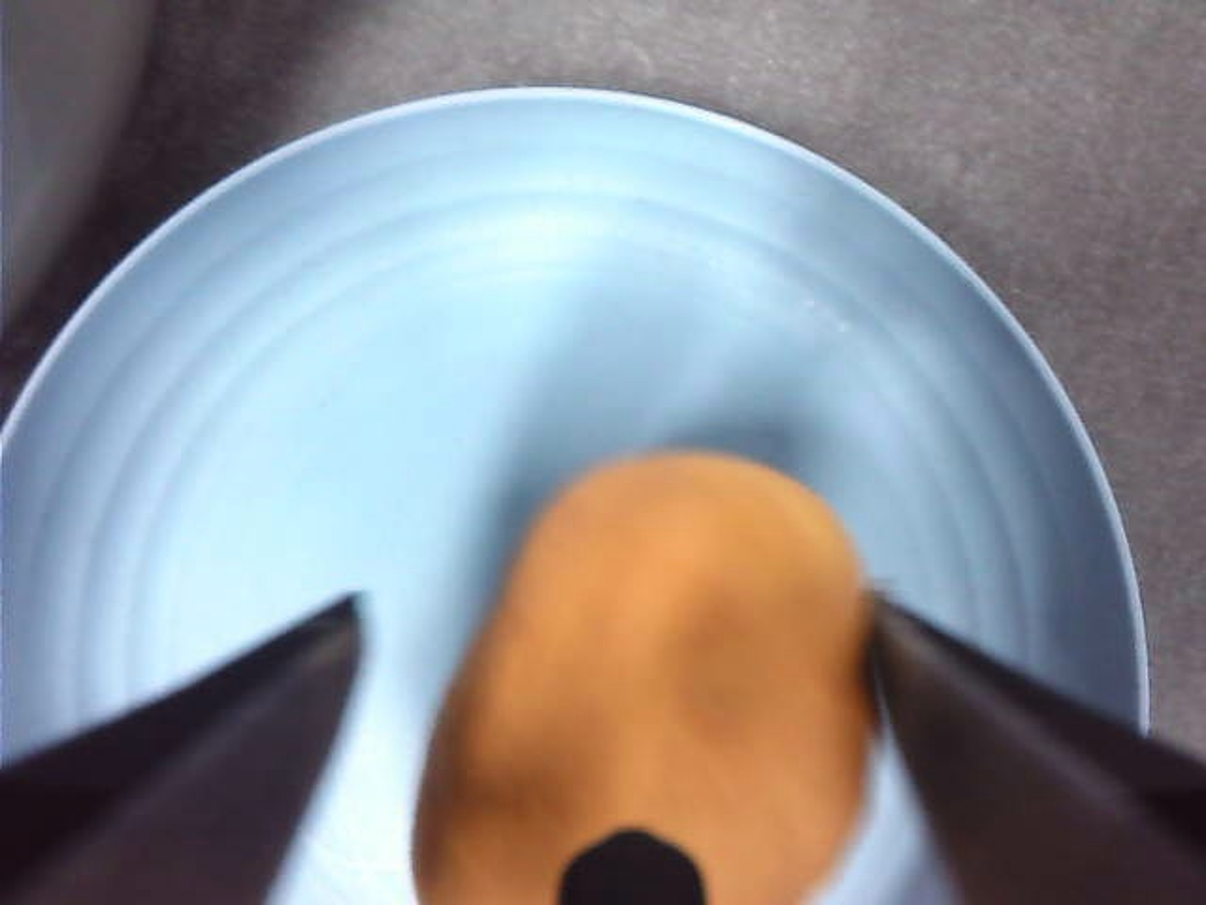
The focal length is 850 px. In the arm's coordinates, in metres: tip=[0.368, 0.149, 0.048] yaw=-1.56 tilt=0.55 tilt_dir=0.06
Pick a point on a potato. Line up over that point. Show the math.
Potato: pixel (658, 660)
Spot straight below the gripper: (617, 613)
Offset right in the picture ~ 0.006 m
Offset up in the picture ~ -0.005 m
Picture right, in the arm's axes = (cos(yaw), sin(yaw)) = (cos(-1.56), sin(-1.56)) = (0.011, -1.000)
Picture up, in the arm's axes = (-sin(yaw), cos(yaw)) = (1.000, 0.011)
Move = offset right * picture right + offset up * picture up = 0.006 * (0.011, -1.000) + (-0.005) * (1.000, 0.011) = (-0.005, -0.006) m
New position = tip + move = (0.368, 0.149) + (-0.005, -0.006) = (0.363, 0.143) m
Distance to move = sqrt((-0.005)**2 + (-0.006)**2) = 0.008 m
Lined up to begin with (within 0.02 m)? 0.008 < 0.02, so yes
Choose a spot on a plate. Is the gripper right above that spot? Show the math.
Plate: pixel (470, 378)
Spot straight below the gripper: (617, 613)
Offset right in the picture ~ -0.031 m
Offset up in the picture ~ 0.045 m
Picture right, in the arm's axes = (cos(yaw), sin(yaw)) = (cos(-1.56), sin(-1.56)) = (0.011, -1.000)
Picture up, in the arm's axes = (-sin(yaw), cos(yaw)) = (1.000, 0.011)
Move = offset right * picture right + offset up * picture up = -0.031 * (0.011, -1.000) + 0.045 * (1.000, 0.011) = (0.045, 0.031) m
New position = tip + move = (0.368, 0.149) + (0.045, 0.031) = (0.413, 0.180) m
Distance to move = sqrt(0.045**2 + 0.031**2) = 0.055 m
Lined up (within 0.02 m)? 0.055 >= 0.02, so no
